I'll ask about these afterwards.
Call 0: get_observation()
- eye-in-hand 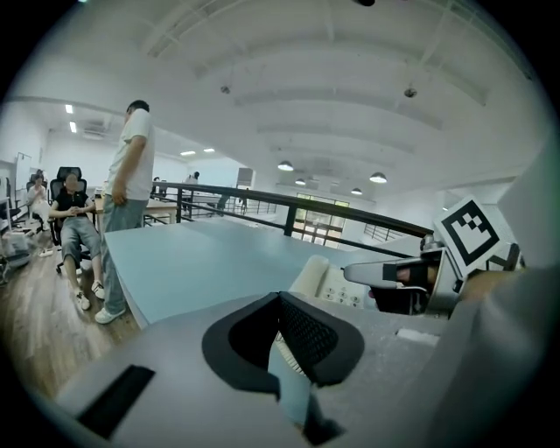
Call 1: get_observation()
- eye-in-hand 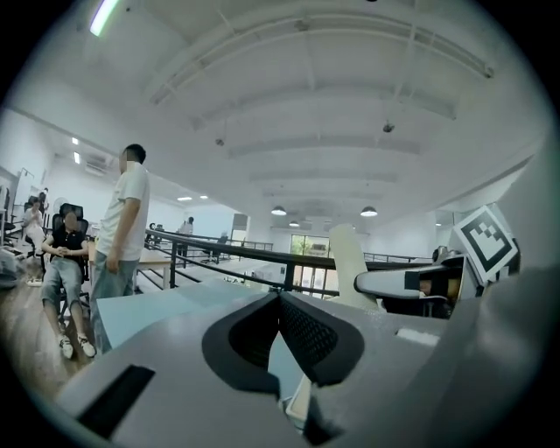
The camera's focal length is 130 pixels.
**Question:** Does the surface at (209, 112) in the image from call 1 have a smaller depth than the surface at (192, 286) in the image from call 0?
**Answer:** no

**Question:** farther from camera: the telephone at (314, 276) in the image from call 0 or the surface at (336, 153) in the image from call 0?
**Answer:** the surface at (336, 153) in the image from call 0

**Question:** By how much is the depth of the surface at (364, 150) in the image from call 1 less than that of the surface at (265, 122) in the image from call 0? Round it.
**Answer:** 0.8 m

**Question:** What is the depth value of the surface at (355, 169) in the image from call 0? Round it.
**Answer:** 4.5 m

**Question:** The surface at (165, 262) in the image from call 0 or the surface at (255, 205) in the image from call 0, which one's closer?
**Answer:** the surface at (165, 262) in the image from call 0

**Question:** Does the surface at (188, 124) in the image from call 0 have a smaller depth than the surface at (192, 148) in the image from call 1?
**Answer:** yes

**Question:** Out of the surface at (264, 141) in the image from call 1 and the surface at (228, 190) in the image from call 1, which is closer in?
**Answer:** the surface at (264, 141) in the image from call 1

